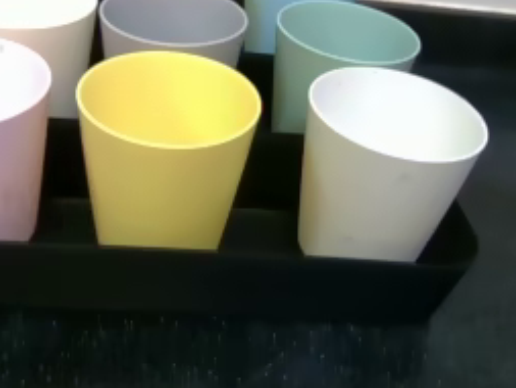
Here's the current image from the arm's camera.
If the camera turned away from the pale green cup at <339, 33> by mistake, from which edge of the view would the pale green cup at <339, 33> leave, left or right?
Right.
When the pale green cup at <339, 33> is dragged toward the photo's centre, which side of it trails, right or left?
Right.
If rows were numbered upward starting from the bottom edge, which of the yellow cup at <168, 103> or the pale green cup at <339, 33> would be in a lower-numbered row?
The yellow cup.
